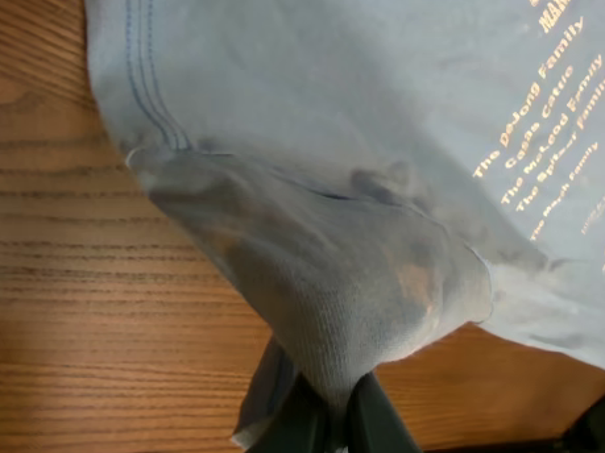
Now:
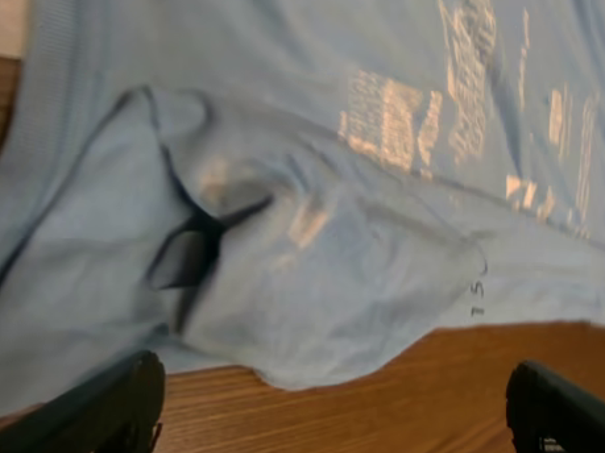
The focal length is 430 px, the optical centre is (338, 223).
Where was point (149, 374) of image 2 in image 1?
on the gripper
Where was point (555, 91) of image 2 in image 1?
out of view
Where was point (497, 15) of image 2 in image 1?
out of view
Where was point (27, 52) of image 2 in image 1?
out of view
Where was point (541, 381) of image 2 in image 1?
on the gripper
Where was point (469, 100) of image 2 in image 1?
out of view
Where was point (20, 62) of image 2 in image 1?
out of view
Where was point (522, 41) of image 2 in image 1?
out of view
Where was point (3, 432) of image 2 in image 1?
on the gripper
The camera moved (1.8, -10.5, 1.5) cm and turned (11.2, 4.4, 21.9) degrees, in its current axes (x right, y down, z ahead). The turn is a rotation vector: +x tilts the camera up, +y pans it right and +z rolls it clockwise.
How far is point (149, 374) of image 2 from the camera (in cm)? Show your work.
Same point in image 1: it moves with the camera, so can't triangulate
Estimated depth ≈ 9.0 cm
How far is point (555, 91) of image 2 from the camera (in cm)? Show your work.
Same point in image 1: out of view, so can't triangulate
Estimated depth ≈ 35.5 cm
